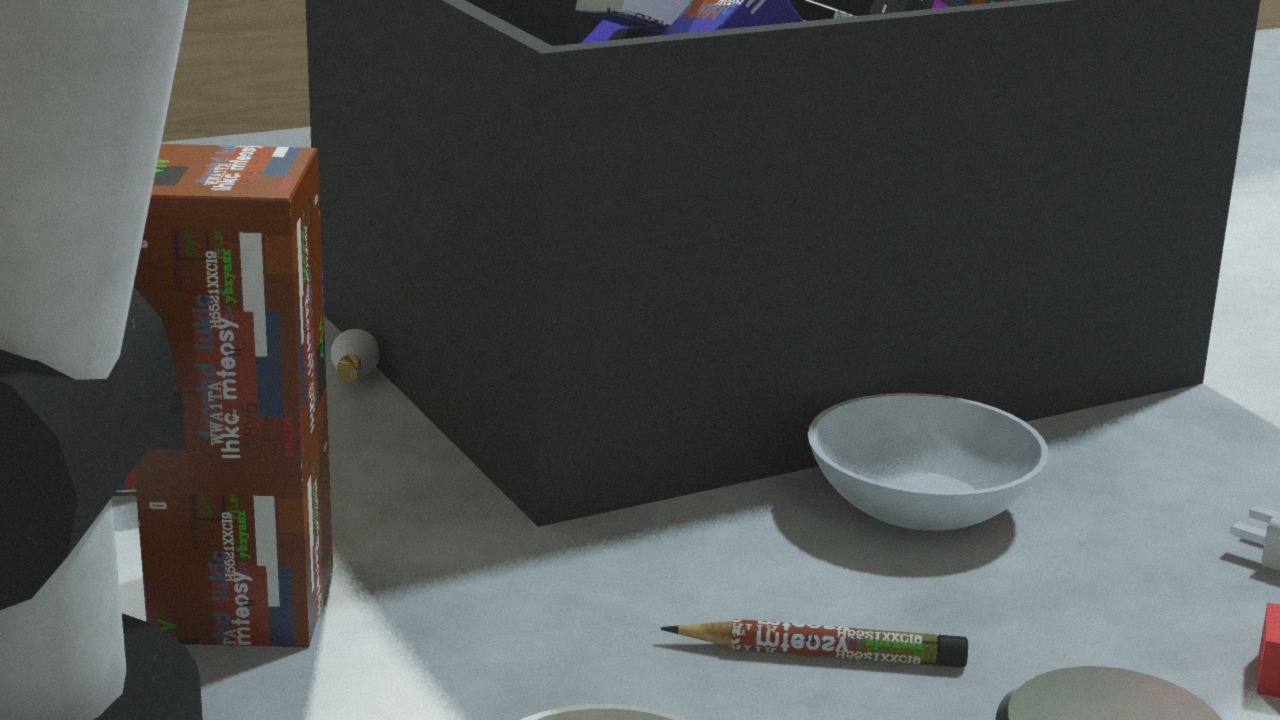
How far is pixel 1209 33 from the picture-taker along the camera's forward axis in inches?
38.98

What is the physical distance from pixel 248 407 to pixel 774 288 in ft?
0.89

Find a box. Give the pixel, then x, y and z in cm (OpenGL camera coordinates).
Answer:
(237, 398), at (-15.4, -1.5, -75.8)

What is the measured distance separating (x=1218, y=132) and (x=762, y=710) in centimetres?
43.4

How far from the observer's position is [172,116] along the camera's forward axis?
1.44 meters

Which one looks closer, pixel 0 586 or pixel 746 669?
pixel 0 586

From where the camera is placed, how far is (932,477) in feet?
3.13

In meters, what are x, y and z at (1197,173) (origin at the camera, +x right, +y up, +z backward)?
(0.287, 0.096, -1.021)

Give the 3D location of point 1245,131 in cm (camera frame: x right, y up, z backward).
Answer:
(47.3, 17.8, -154.8)

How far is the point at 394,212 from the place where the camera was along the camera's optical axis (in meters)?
1.01

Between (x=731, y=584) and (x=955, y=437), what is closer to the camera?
(x=731, y=584)

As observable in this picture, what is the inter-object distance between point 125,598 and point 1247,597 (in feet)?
1.58

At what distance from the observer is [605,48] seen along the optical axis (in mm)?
832

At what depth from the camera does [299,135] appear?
1468mm

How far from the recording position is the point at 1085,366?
1.03 metres

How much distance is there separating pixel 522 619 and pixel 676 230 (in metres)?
0.19

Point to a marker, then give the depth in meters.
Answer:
[831, 641], 0.799 meters

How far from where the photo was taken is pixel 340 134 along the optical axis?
106.1 centimetres

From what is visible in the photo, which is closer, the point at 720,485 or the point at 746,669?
the point at 746,669
